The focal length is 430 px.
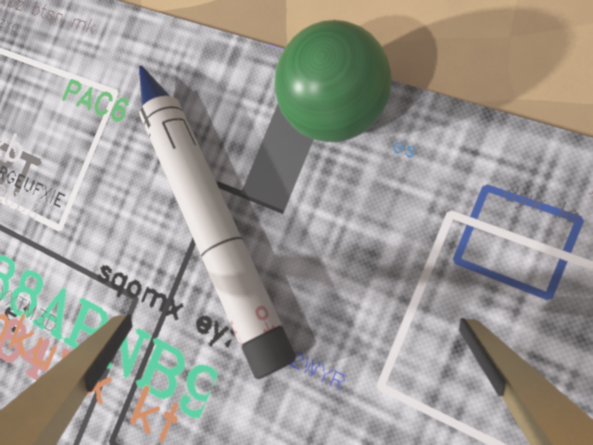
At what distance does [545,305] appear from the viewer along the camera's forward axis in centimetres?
14.3

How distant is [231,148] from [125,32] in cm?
7.8

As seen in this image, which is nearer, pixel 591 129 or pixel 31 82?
pixel 591 129

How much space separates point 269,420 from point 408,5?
167mm

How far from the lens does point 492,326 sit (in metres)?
0.15

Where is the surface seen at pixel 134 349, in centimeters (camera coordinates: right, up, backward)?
(-6.7, -5.3, -17.9)

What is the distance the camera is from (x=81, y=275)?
189 millimetres

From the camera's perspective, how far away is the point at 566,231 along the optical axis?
14.4 centimetres

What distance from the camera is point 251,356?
15.0 cm

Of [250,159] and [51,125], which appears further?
[51,125]

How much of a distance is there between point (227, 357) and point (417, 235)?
0.09 meters

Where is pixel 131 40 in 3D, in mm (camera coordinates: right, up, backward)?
(-75, 83, -196)

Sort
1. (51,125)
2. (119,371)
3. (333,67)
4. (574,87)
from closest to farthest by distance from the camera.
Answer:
1. (333,67)
2. (574,87)
3. (119,371)
4. (51,125)

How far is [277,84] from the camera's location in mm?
142

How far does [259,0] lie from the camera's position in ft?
0.60

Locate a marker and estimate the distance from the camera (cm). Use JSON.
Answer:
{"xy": [214, 232], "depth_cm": 15.8}

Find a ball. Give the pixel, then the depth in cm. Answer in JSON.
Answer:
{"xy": [333, 81], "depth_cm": 13.0}

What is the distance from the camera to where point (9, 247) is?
200mm

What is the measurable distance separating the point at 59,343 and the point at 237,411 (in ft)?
0.28
